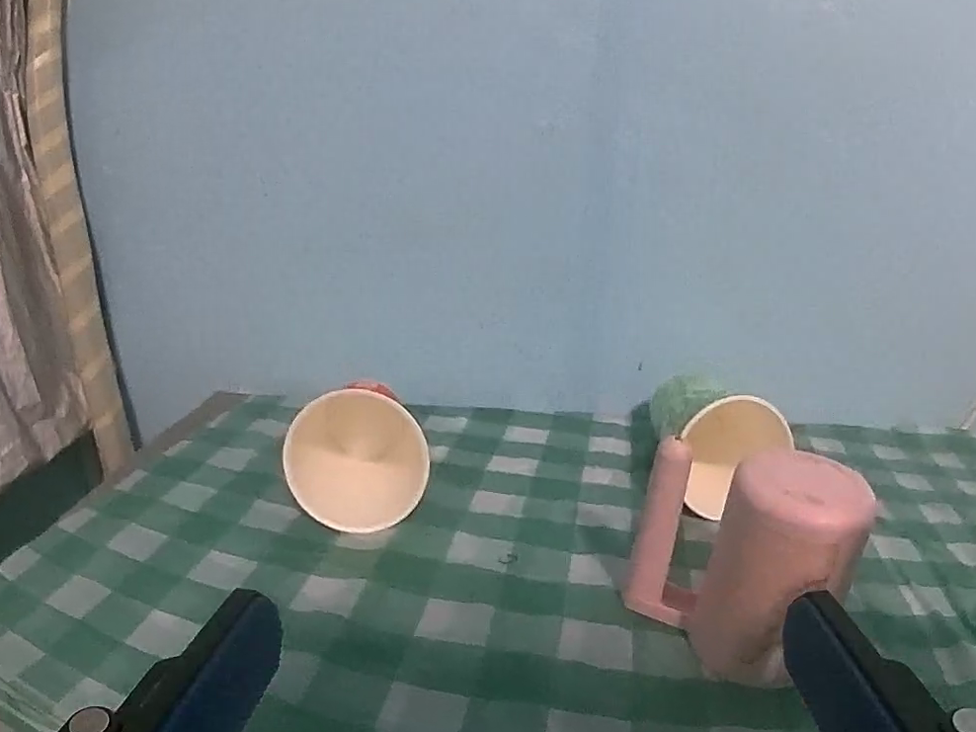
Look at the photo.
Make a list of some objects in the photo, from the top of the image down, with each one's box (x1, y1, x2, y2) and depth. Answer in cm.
- white cup: [282, 383, 430, 534]; 38.5 cm
- white cup: [681, 394, 794, 521]; 41.1 cm
- pink cup: [623, 438, 877, 685]; 22.3 cm

